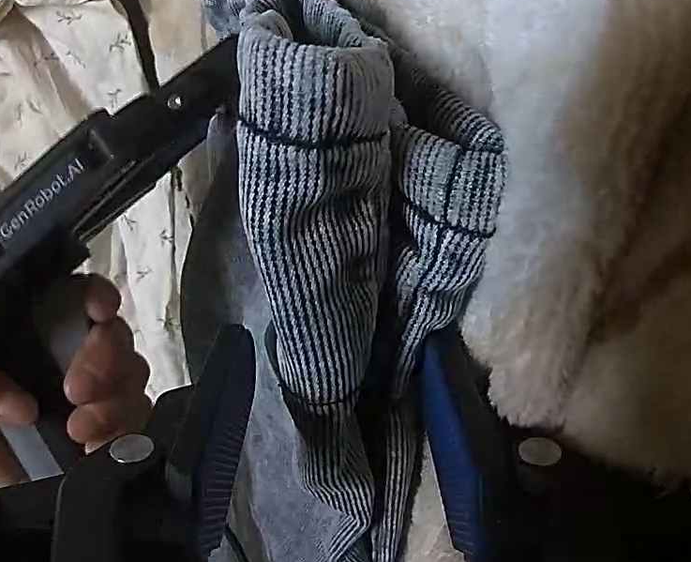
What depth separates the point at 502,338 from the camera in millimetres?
96

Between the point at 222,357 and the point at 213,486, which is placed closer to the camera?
the point at 213,486

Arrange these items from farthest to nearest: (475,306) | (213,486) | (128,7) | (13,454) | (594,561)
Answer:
1. (128,7)
2. (13,454)
3. (475,306)
4. (213,486)
5. (594,561)

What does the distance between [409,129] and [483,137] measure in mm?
14

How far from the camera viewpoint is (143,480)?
7.7 centimetres

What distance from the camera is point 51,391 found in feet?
0.57

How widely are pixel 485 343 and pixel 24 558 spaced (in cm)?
8.4

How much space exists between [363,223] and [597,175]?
43 mm

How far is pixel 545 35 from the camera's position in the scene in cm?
7.1

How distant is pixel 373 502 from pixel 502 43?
11.3cm

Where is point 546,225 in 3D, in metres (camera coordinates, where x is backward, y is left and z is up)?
(-0.082, -0.030, 0.008)

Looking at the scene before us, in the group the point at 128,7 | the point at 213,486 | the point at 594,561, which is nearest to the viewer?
the point at 594,561

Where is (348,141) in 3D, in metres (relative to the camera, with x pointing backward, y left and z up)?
(-0.090, 0.000, 0.022)

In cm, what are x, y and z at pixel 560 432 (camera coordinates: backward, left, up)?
(-8.9, -3.5, -2.6)

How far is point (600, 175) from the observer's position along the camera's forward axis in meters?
0.07

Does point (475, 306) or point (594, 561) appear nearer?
point (594, 561)

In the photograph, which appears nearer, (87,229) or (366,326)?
(366,326)

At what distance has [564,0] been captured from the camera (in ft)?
0.22

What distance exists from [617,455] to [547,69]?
59 mm

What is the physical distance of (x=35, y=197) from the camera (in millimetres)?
146

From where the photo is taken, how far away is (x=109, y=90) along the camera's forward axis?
1.281 ft

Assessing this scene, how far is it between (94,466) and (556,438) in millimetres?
73

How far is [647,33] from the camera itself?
0.187 ft
